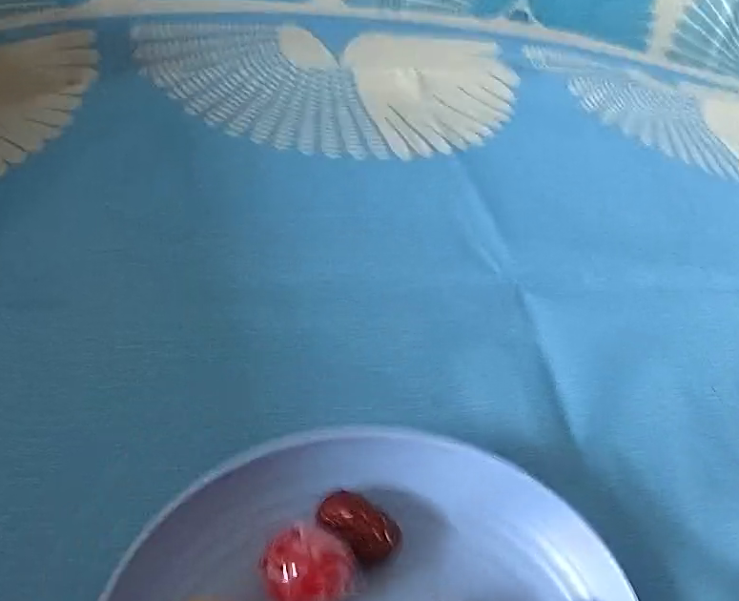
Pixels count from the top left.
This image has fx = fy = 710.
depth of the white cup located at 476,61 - No white cup in this image
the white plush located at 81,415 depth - Not in this picture
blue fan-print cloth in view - True
